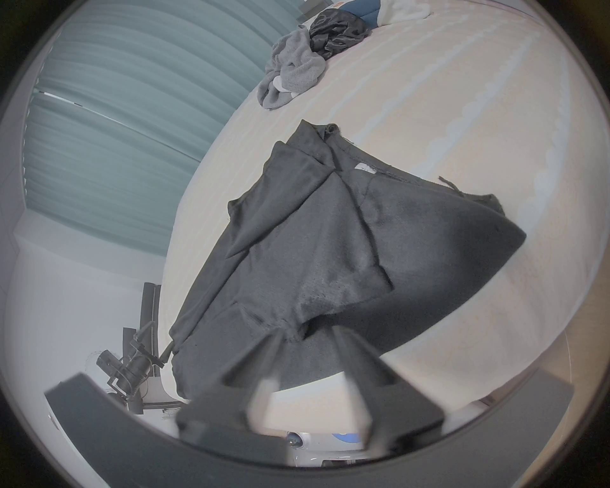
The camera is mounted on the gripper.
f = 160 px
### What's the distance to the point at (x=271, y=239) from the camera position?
Roughly 6.9 in from the viewpoint.

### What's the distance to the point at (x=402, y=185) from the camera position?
Roughly 3.8 in from the viewpoint.

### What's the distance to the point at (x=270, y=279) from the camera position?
Roughly 5.7 in from the viewpoint.

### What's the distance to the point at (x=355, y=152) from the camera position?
Roughly 5.4 in from the viewpoint.

